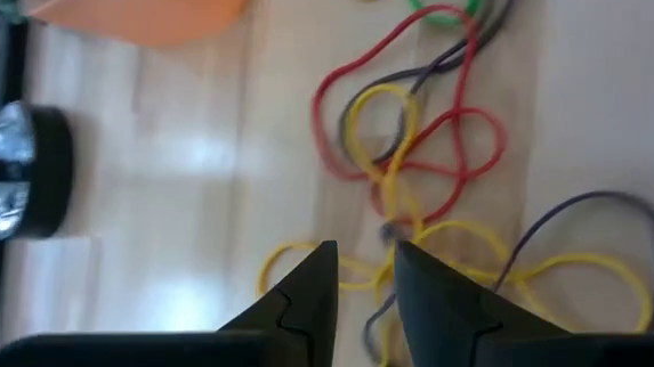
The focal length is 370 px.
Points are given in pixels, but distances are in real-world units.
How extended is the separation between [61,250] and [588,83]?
1.277 feet

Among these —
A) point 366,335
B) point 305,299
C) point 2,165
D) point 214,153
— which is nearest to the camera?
point 305,299

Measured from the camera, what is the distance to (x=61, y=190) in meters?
0.313

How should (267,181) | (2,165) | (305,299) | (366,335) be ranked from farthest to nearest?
(2,165) > (267,181) > (366,335) > (305,299)

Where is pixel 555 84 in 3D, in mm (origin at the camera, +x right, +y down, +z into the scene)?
(75, -32, 120)

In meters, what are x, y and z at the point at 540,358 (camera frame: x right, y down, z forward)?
(0.026, 0.021, 0.043)

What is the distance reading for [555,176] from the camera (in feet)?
0.385

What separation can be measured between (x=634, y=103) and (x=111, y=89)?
322 millimetres

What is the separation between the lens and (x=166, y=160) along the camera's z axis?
0.794ft

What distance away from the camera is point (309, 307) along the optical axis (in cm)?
6.6

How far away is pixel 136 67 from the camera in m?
0.272

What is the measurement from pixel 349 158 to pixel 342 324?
0.235 feet

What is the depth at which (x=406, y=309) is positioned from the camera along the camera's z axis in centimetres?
9.2

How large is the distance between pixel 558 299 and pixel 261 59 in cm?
17.1

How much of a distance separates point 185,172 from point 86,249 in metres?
0.139

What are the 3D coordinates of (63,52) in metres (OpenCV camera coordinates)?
(-0.247, -0.123, 0.351)

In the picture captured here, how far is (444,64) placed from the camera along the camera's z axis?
0.460 feet

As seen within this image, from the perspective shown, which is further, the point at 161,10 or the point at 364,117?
the point at 161,10

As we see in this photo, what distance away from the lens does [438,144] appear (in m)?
0.140

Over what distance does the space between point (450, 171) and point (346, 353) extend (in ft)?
0.289

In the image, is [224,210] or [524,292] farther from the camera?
[224,210]

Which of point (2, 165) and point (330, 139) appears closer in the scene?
point (330, 139)

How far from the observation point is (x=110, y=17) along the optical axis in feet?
0.662
